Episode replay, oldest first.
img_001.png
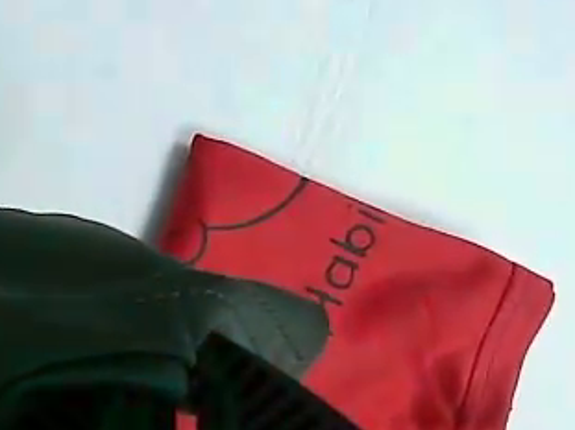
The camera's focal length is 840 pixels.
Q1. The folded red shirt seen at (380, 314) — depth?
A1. Approx. 34.1 centimeters.

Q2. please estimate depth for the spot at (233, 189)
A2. Approx. 32.7 centimeters.

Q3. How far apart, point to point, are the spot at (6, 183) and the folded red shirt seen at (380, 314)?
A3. Approx. 15.5 centimeters.

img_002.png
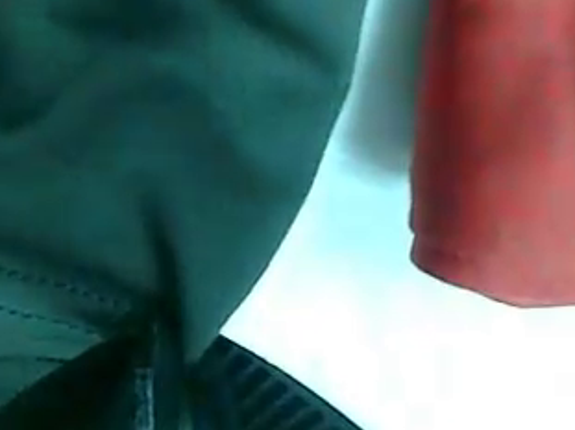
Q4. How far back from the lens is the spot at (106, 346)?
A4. Approx. 12.6 centimeters.

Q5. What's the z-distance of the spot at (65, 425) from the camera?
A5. Approx. 10.7 centimeters.

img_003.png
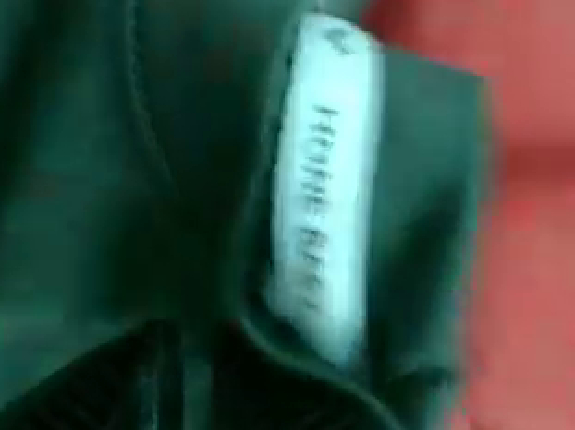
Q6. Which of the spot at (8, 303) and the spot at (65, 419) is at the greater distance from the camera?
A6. The spot at (8, 303).

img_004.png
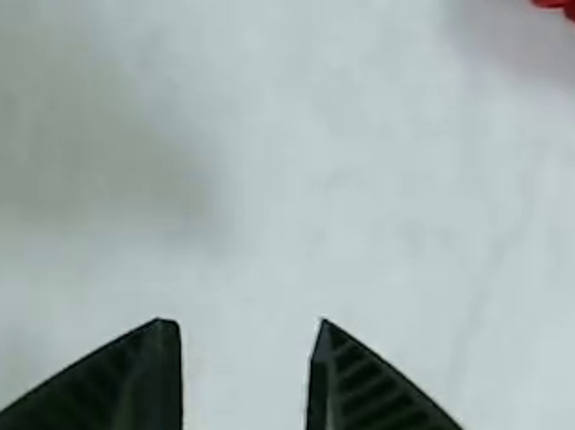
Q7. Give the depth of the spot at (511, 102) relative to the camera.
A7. Approx. 15.8 centimeters.

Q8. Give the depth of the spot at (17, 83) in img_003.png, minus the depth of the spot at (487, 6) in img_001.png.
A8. -29.1 centimeters.

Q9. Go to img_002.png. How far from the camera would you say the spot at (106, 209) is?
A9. Approx. 13.2 centimeters.

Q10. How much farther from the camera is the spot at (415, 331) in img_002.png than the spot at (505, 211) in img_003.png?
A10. 3.8 centimeters.

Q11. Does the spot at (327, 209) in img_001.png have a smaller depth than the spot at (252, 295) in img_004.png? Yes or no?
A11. No.

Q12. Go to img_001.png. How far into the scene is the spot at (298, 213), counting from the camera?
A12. Approx. 33.6 centimeters.

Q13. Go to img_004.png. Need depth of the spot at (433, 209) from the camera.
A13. Approx. 15.9 centimeters.

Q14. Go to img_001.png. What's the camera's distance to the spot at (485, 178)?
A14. Approx. 39.7 centimeters.

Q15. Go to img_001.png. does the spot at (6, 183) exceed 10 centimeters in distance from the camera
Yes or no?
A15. Yes.

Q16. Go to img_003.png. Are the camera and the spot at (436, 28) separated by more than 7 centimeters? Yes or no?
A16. Yes.

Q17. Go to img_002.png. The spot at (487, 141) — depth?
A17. Approx. 12.6 centimeters.

